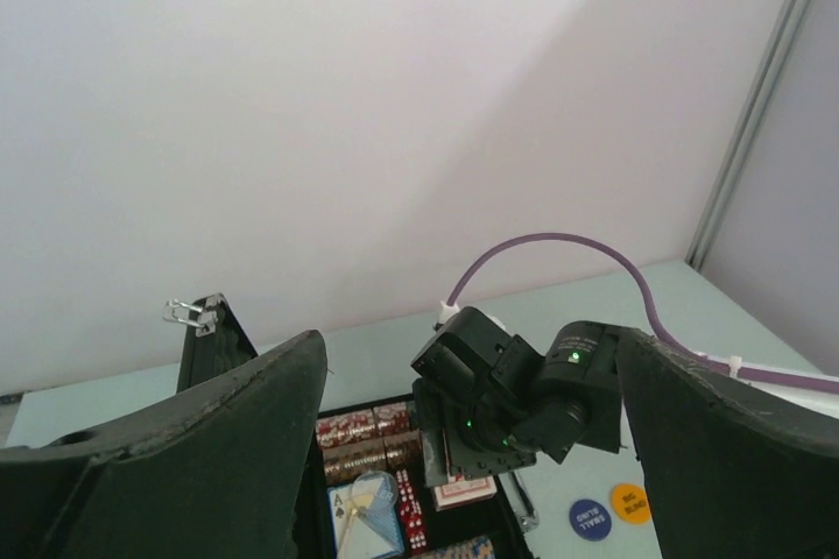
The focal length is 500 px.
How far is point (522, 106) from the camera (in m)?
0.692
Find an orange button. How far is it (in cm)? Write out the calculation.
Pixel: (628, 500)
Opposite edges: (626, 484), (634, 522)
Size in pixels = sqrt((634 - 626)**2 + (522 - 484)**2) = 39 px
Real size ~ 4.3 cm
Depth = focal length * real size / size in pixels = 500 * 4.3 / 39 = 55.1 cm
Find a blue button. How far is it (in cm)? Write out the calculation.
Pixel: (587, 512)
Opposite edges: (569, 520), (611, 520)
Size in pixels = 611 - 569 = 42 px
Real size ~ 4.9 cm
Depth = focal length * real size / size in pixels = 500 * 4.9 / 42 = 58.3 cm
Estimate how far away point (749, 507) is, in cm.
7.8
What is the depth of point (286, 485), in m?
0.118
